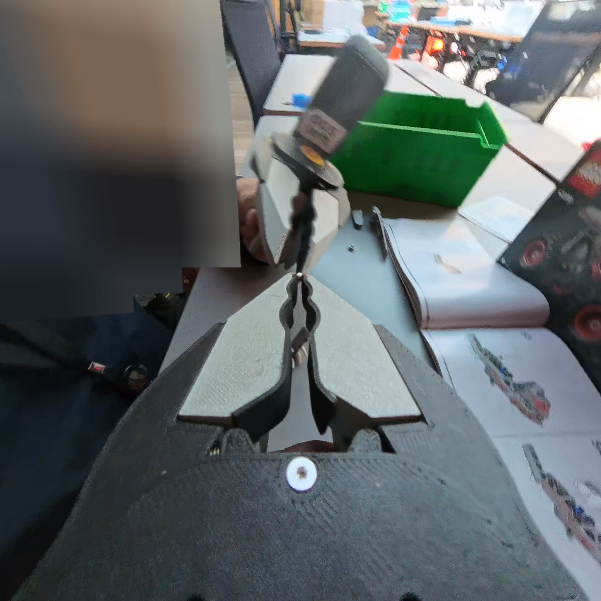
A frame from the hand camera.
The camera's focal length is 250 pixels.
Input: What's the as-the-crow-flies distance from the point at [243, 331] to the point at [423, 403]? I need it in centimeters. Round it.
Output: ~6 centimeters
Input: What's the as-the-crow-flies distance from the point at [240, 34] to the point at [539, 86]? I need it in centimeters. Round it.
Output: ~131 centimeters
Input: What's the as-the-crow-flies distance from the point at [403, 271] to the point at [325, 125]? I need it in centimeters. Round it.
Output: ~17 centimeters
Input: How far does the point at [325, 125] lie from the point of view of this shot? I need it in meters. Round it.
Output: ~0.23 meters
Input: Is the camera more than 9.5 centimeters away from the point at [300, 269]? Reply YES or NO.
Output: YES
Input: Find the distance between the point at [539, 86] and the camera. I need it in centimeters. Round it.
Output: ~113 centimeters
